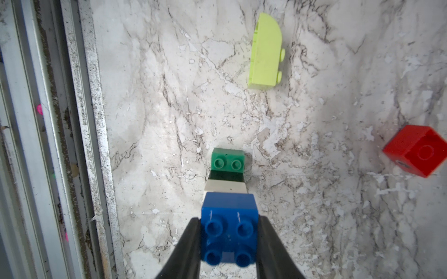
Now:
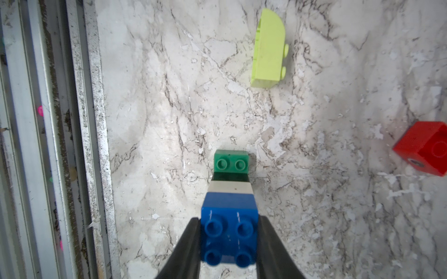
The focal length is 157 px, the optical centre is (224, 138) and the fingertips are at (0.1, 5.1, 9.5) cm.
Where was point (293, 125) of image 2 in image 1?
[288, 126]
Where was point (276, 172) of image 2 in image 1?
[271, 171]
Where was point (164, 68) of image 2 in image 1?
[161, 69]
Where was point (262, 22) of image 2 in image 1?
[259, 25]
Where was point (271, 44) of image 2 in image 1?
[268, 49]
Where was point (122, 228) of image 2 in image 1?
[124, 222]
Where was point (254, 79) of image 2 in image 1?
[251, 82]
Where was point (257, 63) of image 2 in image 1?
[253, 67]
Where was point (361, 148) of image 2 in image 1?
[352, 149]
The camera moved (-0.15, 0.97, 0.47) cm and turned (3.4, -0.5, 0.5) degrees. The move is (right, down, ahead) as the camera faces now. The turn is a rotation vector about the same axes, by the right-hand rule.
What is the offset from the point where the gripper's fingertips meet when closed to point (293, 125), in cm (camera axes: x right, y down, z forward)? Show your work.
Match in image 1: (288, 126)
Lens distortion: small
Corrected for the turn = (288, 126) rotated by (-3.4, 0.5, -0.5) degrees = (289, 135)
Disparity in y = 135 - 125 = 10 px
Pixels from centre = 135 - 138 = -3 px
Depth = (focal length * move down - pixels from centre * move ahead) / disparity = (157 * 0.97 - (-3) * 0.47) / 10 = (152.29 - (-1.41)) / 10 = 153.7 / 10 = 15.4 cm
Right of the camera = (x - centre x) * depth / focal length = (293 - 224) * 15.4 / 157 = 6.8 cm
Down from the camera = (y - centre y) * depth / focal length = (125 - 138) * 15.4 / 157 = -1.3 cm
Offset = (right, down, depth) - fingertips = (6.8, -1.3, 15.4) - (0.1, 5.1, 9.5) = (6.7, -6.4, 5.9) cm
Between the fingers? no
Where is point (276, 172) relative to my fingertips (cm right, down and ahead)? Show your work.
Match in image 1: (271, 171)
Lens distortion: small
Corrected for the turn = (271, 171) rotated by (-3.4, 0.5, -0.5) degrees = (274, 181)
Disparity in y = 181 - 172 = 9 px, too small to triangulate
Estimated depth ≈ 16.0 cm
Right of the camera ≈ 5.3 cm
Down from the camera ≈ 3.2 cm
Offset = (right, down, depth) - fingertips = (5.3, 3.2, 16.0) - (0.1, 5.1, 9.5) = (5.2, -1.9, 6.5) cm
Between the fingers? no
